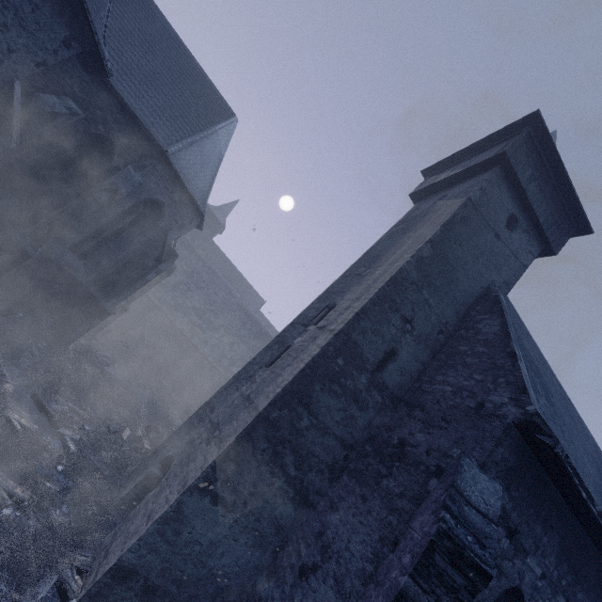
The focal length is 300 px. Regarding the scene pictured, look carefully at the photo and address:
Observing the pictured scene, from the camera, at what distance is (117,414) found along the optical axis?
1111 centimetres

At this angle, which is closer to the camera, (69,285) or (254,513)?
(254,513)

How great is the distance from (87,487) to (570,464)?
9.26m

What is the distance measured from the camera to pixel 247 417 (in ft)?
20.5

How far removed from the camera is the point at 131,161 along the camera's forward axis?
420 inches

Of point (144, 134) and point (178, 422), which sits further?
point (178, 422)

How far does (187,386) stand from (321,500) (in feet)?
64.8

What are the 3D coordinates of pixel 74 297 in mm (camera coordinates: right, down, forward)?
(-8326, -121, 11078)

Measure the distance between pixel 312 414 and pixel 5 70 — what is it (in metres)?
10.8

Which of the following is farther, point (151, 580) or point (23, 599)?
point (151, 580)

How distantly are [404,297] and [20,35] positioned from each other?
35.1 ft

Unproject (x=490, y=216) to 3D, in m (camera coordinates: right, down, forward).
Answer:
(5.48, -2.43, 8.70)

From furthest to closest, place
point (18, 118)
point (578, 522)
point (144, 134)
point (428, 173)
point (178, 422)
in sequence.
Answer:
point (178, 422) > point (428, 173) > point (144, 134) > point (18, 118) > point (578, 522)

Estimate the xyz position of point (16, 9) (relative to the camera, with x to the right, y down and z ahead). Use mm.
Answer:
(-5971, -6109, 6316)

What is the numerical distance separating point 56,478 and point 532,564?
31.5 ft

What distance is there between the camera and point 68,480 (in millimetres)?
6727

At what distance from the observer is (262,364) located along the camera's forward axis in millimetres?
8273

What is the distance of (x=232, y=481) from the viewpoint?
5812mm

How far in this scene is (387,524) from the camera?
17.0 feet

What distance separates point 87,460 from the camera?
7.26 m

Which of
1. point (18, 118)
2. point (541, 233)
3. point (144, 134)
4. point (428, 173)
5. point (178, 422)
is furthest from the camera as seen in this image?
point (178, 422)

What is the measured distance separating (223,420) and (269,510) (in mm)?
2041

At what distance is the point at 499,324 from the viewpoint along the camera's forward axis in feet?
23.9
